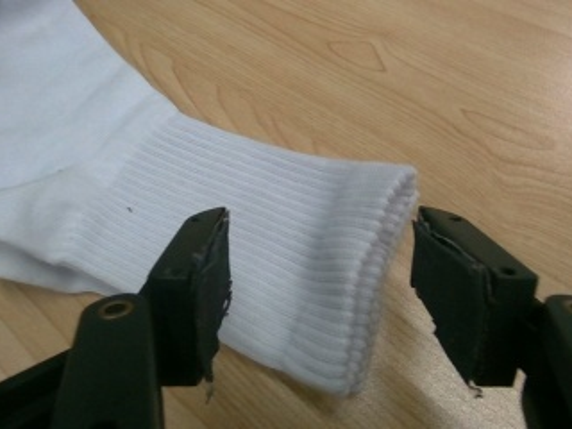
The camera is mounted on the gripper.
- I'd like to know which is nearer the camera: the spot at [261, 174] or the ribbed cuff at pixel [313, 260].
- The ribbed cuff at pixel [313, 260]
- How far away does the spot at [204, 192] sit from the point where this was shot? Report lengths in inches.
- Approx. 5.7 inches
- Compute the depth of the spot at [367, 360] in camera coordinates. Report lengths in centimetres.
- Approx. 11.8 centimetres
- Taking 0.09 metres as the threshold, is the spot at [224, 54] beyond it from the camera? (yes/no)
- Yes
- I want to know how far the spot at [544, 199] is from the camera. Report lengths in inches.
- Approx. 5.5 inches
